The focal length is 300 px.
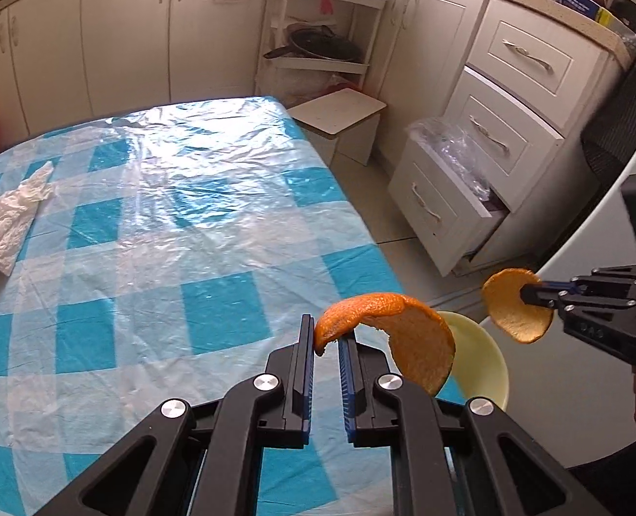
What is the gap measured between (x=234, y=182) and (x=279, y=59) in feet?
2.659

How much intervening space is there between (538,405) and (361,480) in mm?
507

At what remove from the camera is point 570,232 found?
2.691 ft

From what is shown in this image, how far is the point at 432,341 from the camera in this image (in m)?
0.113

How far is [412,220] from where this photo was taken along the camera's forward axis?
2.610 ft

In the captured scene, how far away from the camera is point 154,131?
31.2 centimetres

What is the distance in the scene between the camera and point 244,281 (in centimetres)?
21.6

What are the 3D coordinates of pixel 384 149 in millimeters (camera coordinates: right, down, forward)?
(239, -391, 1011)

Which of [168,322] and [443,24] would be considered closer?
[168,322]

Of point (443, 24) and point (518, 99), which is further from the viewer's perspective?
point (443, 24)

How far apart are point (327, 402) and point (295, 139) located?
0.292m

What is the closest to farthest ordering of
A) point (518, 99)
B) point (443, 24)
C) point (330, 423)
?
point (330, 423)
point (518, 99)
point (443, 24)

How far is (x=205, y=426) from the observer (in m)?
0.066

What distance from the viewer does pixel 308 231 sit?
0.256 metres

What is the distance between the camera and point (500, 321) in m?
0.217

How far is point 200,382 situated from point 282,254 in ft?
0.382

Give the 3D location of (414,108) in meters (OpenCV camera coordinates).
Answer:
(0.297, -0.461, 0.810)

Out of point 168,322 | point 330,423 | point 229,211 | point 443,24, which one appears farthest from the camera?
point 443,24

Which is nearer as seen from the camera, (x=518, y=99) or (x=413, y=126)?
(x=518, y=99)

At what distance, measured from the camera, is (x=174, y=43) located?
830mm

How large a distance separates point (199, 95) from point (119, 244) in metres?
1.132

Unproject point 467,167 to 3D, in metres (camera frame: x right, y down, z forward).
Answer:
(0.351, -0.212, 0.621)

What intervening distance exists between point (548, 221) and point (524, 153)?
12.33 inches
